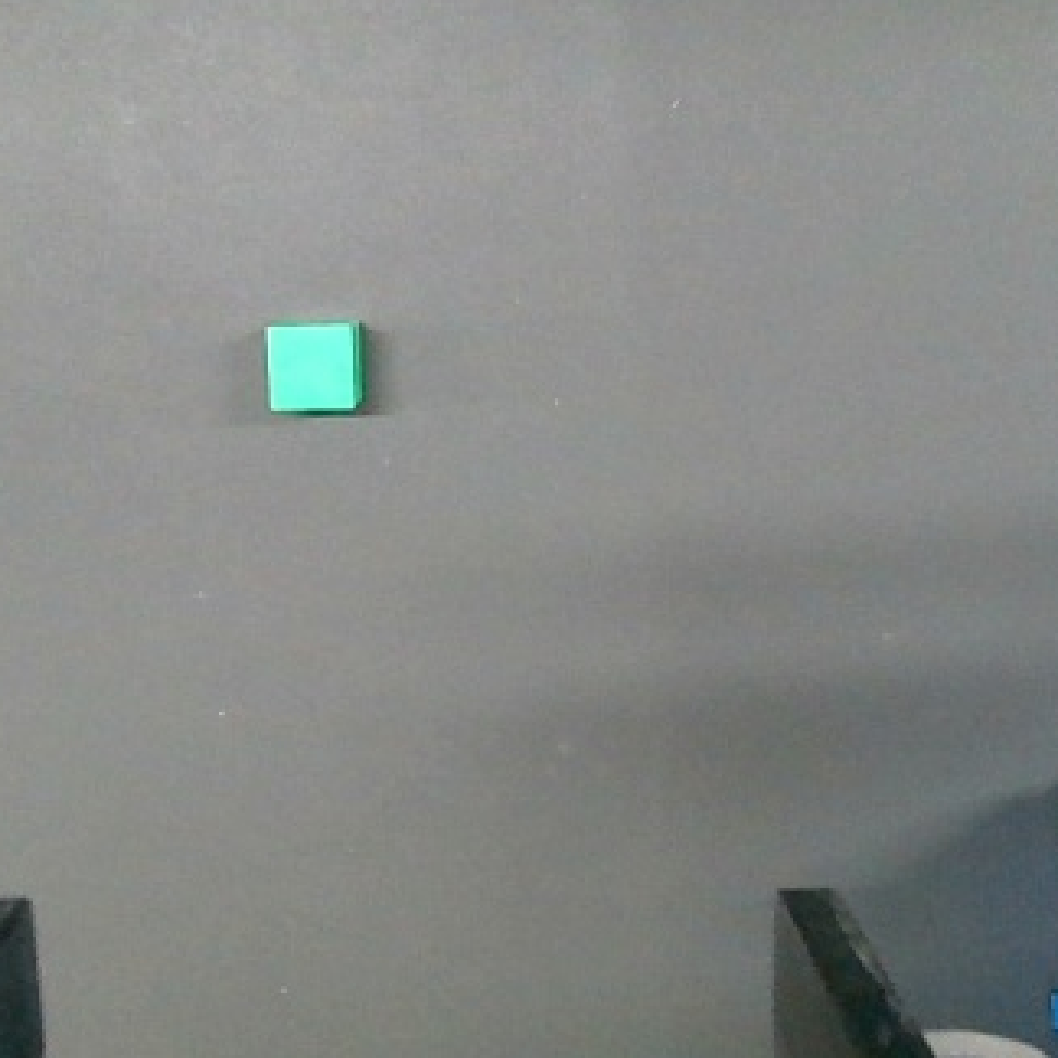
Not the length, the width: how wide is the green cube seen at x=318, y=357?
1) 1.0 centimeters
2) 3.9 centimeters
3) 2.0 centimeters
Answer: 2) 3.9 centimeters
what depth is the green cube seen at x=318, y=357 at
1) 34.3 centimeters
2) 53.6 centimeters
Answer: 2) 53.6 centimeters
